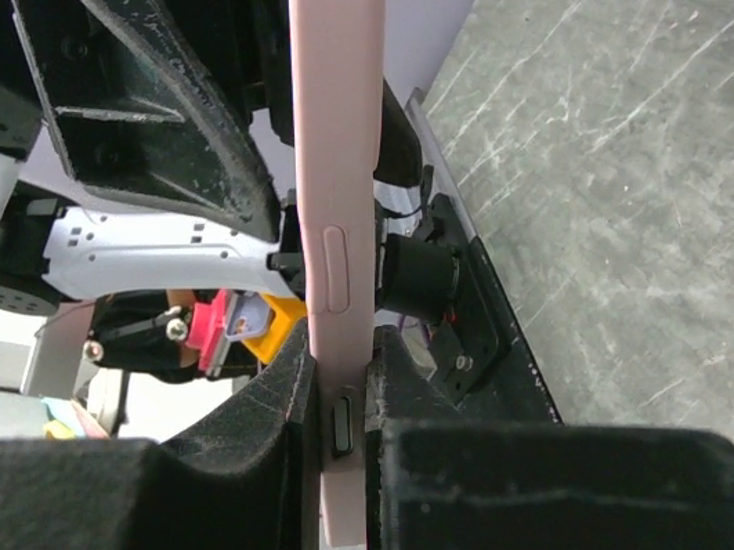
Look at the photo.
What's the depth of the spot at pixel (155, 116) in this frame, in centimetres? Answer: 16.2 cm
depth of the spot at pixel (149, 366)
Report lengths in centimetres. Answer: 153.2 cm
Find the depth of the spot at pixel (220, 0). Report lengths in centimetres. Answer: 16.6 cm
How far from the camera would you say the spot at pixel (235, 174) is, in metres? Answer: 0.147 m
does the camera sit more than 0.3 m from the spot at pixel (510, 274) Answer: yes
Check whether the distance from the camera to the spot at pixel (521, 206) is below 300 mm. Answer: no
